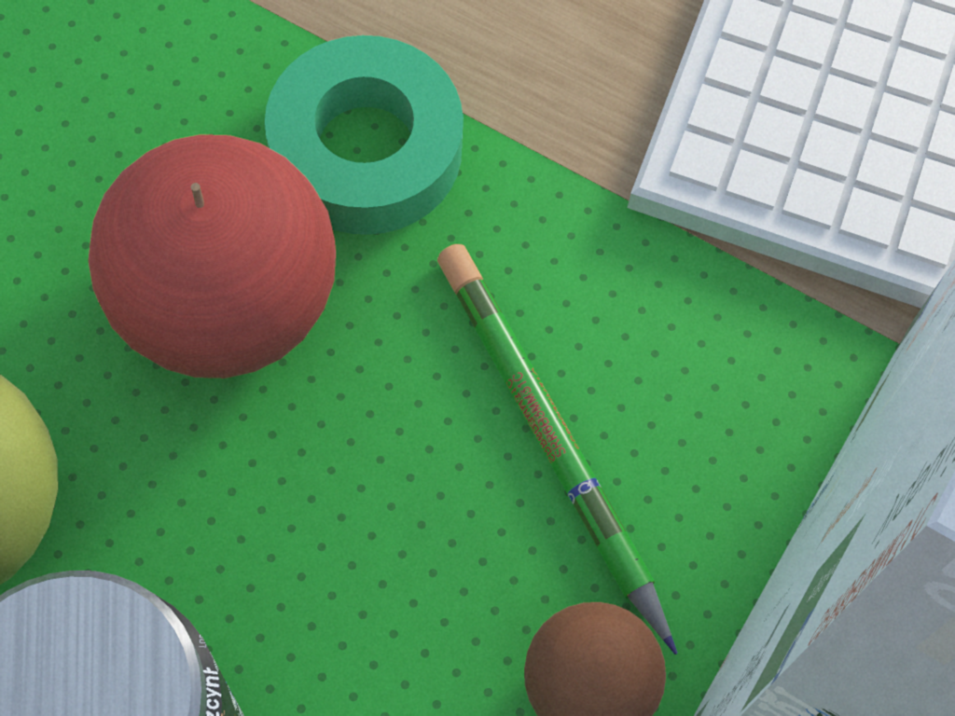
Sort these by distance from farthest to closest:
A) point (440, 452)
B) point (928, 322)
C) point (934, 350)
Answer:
point (440, 452) → point (928, 322) → point (934, 350)

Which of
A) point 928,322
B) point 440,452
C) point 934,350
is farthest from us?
point 440,452

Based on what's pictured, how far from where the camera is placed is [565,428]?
0.51m

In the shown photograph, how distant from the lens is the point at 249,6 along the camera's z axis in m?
0.57

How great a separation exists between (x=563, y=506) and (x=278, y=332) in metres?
0.10

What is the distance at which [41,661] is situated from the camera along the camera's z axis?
362mm

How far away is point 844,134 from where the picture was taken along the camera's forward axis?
1.775 feet

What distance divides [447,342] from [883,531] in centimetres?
29.4

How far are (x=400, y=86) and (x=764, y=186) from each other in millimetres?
122

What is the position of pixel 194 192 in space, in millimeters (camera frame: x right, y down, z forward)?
(-78, -46, 459)

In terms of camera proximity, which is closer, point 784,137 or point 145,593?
point 145,593

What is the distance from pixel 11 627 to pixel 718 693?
177 millimetres

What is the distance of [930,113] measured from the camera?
54.9 centimetres

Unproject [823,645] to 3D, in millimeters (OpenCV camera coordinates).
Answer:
(53, 44, 254)

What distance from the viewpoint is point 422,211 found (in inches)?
21.21

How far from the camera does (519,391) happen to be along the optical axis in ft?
1.68

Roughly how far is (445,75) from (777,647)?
27.7cm

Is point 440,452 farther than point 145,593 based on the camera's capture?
Yes

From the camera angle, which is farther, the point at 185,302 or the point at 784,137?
the point at 784,137

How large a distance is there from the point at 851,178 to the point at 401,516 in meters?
0.18

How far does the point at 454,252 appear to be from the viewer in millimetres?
528

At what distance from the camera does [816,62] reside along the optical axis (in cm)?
55.2

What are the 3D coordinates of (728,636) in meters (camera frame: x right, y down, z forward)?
(0.075, 0.083, 0.494)
